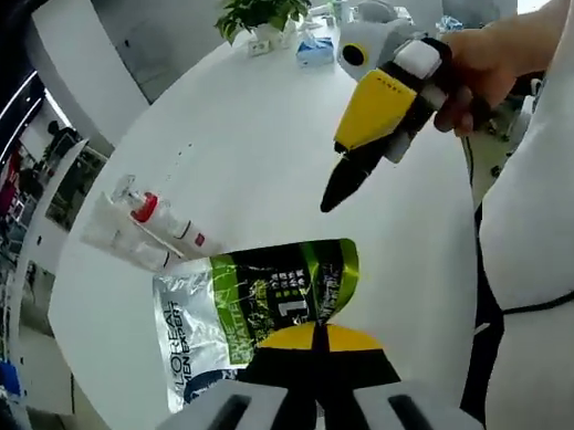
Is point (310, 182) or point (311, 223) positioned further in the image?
point (310, 182)

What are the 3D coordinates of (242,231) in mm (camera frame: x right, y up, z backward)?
(-67, -25, -347)

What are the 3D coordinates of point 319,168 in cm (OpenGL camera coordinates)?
(5.0, 7.4, -36.3)

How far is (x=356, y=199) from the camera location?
0.314 meters

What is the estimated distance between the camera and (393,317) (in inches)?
8.76

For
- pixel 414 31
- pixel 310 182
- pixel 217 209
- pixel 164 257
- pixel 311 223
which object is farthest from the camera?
pixel 217 209

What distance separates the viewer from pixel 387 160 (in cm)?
32.9

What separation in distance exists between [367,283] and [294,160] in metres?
0.234

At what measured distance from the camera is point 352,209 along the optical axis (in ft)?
1.012

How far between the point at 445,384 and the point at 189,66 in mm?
3292

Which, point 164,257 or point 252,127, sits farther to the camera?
point 252,127

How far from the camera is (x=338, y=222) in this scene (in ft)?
1.000

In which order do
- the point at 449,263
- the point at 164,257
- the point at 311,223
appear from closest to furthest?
1. the point at 449,263
2. the point at 164,257
3. the point at 311,223

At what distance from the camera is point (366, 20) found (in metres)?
0.138

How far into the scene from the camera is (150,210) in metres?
0.256

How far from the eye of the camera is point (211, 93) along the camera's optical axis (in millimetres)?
676

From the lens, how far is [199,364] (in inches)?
4.93

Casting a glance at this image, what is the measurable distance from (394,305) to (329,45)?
65.8 cm

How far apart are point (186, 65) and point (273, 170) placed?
291.7cm

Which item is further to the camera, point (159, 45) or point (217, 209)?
point (159, 45)

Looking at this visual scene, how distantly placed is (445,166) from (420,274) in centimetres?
17.8

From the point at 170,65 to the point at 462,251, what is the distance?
336.5 centimetres

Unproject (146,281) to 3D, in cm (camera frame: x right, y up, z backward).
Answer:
(-26.1, -11.8, -36.0)
